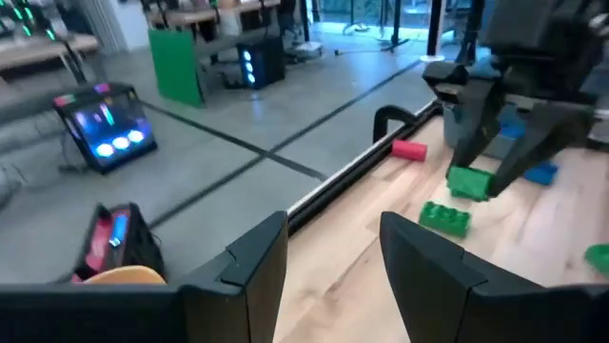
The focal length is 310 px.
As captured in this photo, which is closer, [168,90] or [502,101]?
[502,101]

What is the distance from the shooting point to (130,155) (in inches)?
98.57

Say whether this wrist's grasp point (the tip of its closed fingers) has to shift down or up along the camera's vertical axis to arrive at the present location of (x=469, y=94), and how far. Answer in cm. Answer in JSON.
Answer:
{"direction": "up", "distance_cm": 8.9}

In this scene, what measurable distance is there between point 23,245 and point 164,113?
1843 millimetres

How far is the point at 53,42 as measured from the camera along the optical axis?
2313 millimetres

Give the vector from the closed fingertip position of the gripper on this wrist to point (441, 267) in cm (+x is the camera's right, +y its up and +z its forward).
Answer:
(1.9, -0.1, -4.2)

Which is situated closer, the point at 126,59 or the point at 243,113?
the point at 243,113

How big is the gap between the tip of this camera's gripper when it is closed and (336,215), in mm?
366

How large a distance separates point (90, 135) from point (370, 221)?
2498 mm

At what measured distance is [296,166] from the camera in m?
2.237

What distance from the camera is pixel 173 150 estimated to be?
2.613 meters

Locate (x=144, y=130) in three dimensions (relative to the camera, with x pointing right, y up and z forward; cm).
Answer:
(-135.4, 36.8, 254.4)

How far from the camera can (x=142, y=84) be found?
4.134 meters

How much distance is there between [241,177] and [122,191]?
844 millimetres

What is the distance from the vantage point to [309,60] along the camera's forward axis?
452.3 cm

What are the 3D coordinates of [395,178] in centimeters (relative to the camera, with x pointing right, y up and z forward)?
(15.3, -0.7, 53.7)

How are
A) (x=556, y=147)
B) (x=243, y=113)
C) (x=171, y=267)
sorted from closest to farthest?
(x=556, y=147) → (x=171, y=267) → (x=243, y=113)

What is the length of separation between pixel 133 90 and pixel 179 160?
637mm

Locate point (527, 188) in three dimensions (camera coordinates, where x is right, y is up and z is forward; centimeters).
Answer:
(35.0, -2.2, 48.4)

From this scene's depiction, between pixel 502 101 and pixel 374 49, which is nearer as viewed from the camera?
pixel 502 101

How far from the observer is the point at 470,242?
0.407 metres

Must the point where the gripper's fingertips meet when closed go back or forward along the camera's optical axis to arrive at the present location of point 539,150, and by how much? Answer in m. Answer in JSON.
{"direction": "forward", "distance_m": 0.126}

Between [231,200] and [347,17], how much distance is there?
4.641 meters

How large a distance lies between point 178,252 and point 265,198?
0.597m

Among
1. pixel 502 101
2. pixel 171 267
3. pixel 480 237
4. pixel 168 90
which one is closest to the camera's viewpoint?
pixel 502 101

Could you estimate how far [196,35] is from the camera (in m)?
3.315

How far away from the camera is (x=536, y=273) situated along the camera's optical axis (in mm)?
359
